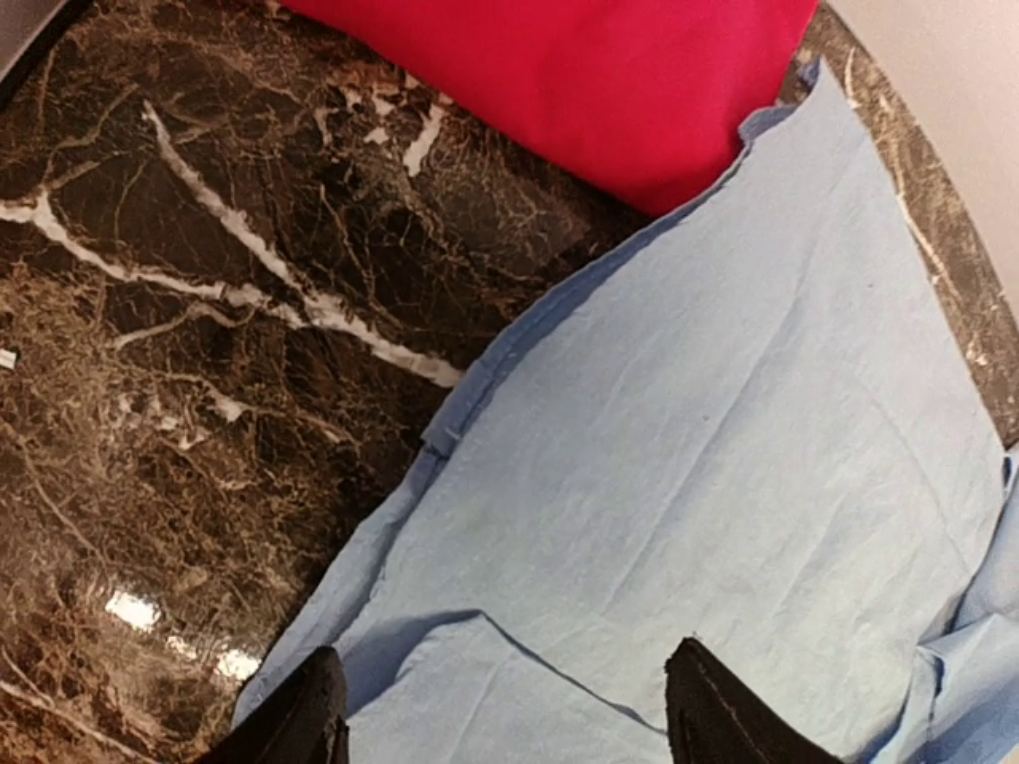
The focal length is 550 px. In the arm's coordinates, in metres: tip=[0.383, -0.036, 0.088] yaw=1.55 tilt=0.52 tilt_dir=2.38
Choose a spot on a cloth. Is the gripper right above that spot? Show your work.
Cloth: pixel (631, 94)
Spot straight below the gripper: (431, 569)
Gap right in the image ≈ 0.064 m
Gap up in the image ≈ 0.142 m
Image right, in the arm's axes = (cos(yaw), sin(yaw)) = (cos(1.55), sin(1.55)) = (0.021, 1.000)
Image up, in the arm's axes = (-sin(yaw), cos(yaw)) = (-1.000, 0.021)
Move = gap right × image right + gap up × image up = 0.064 × (0.021, 1.000) + 0.142 × (-1.000, 0.021) = (-0.141, 0.067) m
Goal = tip + move = (0.383, -0.036) + (-0.141, 0.067) = (0.242, 0.031) m
Distance to move = √((-0.141)² + 0.067²) = 0.156 m
Lined up (within 0.02 m)? 0.156 ≥ 0.02, so no
